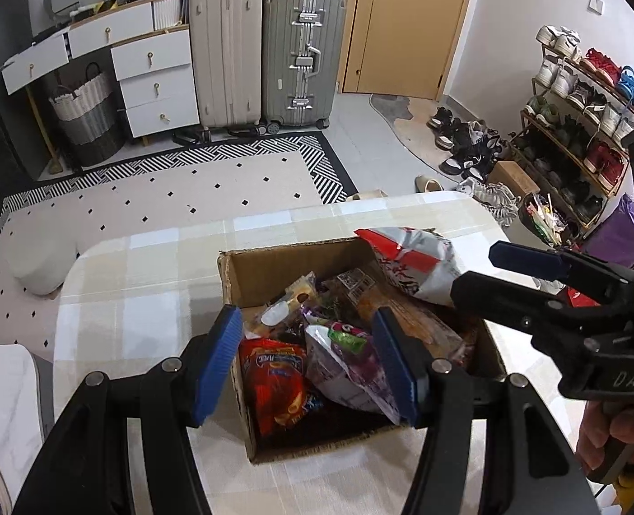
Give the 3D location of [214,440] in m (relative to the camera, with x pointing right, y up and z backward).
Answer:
(-0.109, -0.204, -0.243)

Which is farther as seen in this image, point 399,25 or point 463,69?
point 463,69

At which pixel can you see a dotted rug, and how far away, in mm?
(180,200), 1182 mm

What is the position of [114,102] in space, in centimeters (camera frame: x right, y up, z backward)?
(-119.0, 89.4, -112.2)

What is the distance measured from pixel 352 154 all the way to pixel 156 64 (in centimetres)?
118.7

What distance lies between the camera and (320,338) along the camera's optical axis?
0.204 m

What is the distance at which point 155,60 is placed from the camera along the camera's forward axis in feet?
3.039

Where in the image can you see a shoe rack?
[586, 105]

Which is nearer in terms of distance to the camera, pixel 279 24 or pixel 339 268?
pixel 339 268

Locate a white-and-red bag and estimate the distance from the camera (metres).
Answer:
(410,263), 0.238 metres

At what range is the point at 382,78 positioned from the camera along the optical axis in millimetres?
1975

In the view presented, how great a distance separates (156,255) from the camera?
36.5cm

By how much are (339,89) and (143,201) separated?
5.664 ft

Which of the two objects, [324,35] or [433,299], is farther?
[324,35]

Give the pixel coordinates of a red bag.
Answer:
(275, 390)

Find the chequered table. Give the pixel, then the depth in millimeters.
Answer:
(135, 281), 334 millimeters

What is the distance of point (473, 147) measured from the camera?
1.568m

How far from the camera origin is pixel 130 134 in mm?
1315

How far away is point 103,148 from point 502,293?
1.883 metres

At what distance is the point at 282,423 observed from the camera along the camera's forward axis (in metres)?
0.195

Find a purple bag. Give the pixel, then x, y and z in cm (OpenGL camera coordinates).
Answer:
[347, 363], at (2.3, -7.8, -19.5)

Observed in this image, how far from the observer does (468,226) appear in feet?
1.642

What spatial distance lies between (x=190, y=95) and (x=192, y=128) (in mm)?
238
